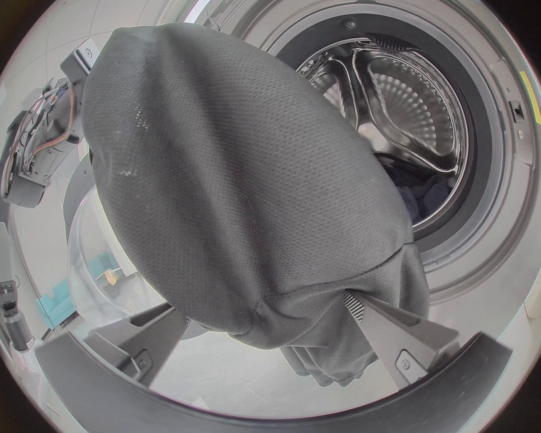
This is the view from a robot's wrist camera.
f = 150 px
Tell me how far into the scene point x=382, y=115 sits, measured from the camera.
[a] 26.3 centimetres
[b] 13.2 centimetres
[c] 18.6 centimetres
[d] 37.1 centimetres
a
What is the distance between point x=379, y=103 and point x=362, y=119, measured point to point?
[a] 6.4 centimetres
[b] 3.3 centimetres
a
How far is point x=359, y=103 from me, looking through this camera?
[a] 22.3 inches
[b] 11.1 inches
b
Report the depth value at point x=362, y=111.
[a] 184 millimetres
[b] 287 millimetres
b
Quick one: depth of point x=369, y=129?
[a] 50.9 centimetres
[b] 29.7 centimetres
b
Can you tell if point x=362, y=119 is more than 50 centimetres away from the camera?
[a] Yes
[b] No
b
